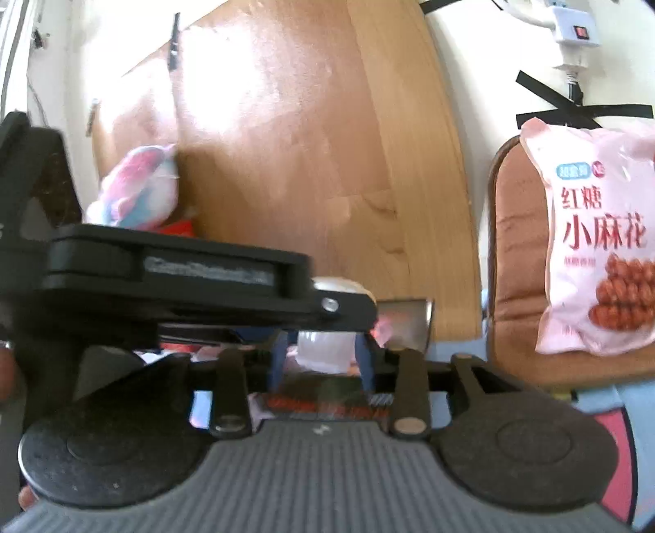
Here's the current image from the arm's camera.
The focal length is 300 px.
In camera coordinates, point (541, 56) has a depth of 8.5 in.
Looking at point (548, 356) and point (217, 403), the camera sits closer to point (217, 403).
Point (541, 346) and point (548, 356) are 0.7 in apart.
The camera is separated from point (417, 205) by 13.2 in.
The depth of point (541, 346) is 9.9 in.
